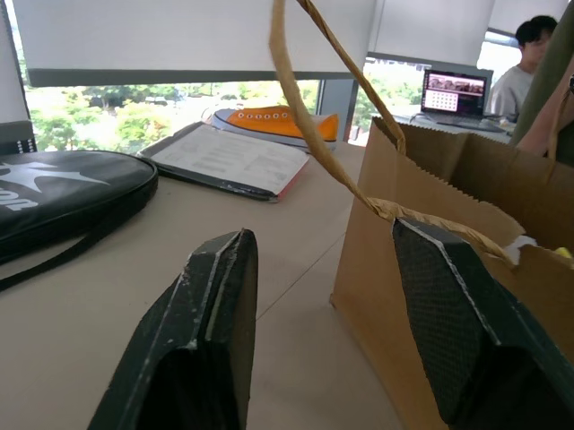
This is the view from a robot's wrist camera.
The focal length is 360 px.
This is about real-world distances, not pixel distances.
[request] Please determine how far apart the spot at pixel (49, 75) and the spot at pixel (139, 80) are. Roughly is fine. Reply in plain English.
[reply] About 7 inches, straight-line.
[request] Out of the spot at pixel (139, 80) and the spot at pixel (38, 285), which one is the farther away? Reply in plain English.
[reply] Probably the spot at pixel (139, 80).
[request] What distance separates the spot at pixel (380, 397) from the camera? Roughly is fine. Reply in plain English.
[reply] Close to 9 inches.
[request] Are the camera and the spot at pixel (49, 75) more than 10 inches apart? Reply YES or NO.
[reply] YES.
[request] What depth does the camera see the spot at pixel (186, 176) at? Roughly is fine. Reply in plain English.
[reply] About 20 inches from the camera.
[request] Give me the range from the camera to the spot at pixel (470, 265). Roughly is fine. Reply in plain English.
[reply] The spot at pixel (470, 265) sits about 3 inches away.
[request] Estimate, in the real 3D scene, the distance from the spot at pixel (470, 265) to the spot at pixel (247, 313). Roughly is fine. Reply in plain English.
[reply] Roughly 2 inches in a straight line.
